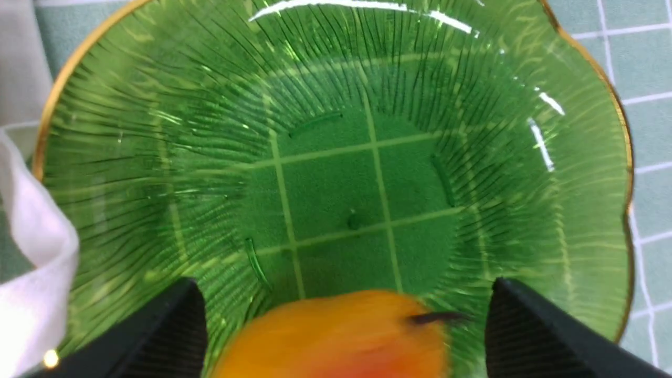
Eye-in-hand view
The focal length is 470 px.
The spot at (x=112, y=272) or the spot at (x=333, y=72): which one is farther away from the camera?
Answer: The spot at (x=333, y=72)
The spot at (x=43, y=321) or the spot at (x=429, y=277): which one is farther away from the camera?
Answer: The spot at (x=429, y=277)
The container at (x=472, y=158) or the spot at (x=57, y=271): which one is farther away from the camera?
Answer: The container at (x=472, y=158)
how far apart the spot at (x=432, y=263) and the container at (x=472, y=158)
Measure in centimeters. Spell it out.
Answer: Six centimetres
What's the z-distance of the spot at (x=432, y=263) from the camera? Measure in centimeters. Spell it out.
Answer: Twenty-three centimetres
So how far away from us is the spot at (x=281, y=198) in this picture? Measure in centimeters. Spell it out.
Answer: Twenty-one centimetres
